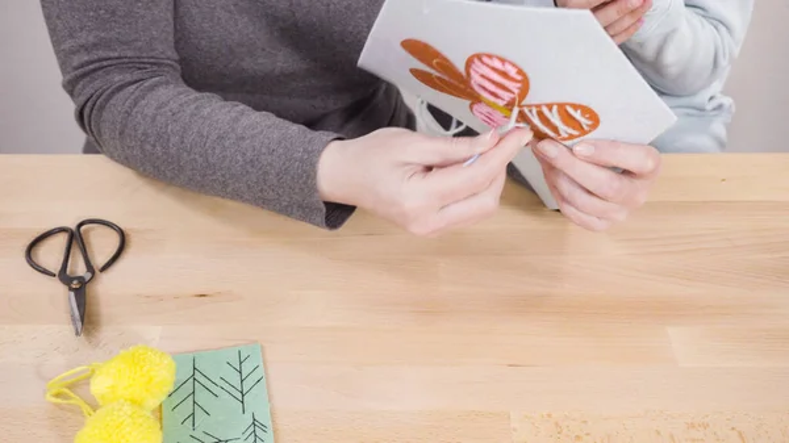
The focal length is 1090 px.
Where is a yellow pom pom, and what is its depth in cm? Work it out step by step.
Pixel: (134, 377)
Edge pixels: (91, 387), (174, 371)
Size in pixels = √((174 − 91)² + (387 − 371)²) = 85 px
True size ≈ 6.5 cm
Depth = focal length × true size / size in pixels = 1090 × 6.5 / 85 = 83.4 cm
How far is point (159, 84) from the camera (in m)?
1.025
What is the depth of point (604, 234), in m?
1.021
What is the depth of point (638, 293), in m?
0.960
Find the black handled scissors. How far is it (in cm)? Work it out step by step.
Pixel: (79, 279)
Edge pixels: (76, 335), (83, 220)
Size in pixels = √((83 − 76)² + (335 − 220)²) = 115 px
True size ≈ 10.0 cm
Depth = focal length × true size / size in pixels = 1090 × 10.0 / 115 = 94.8 cm
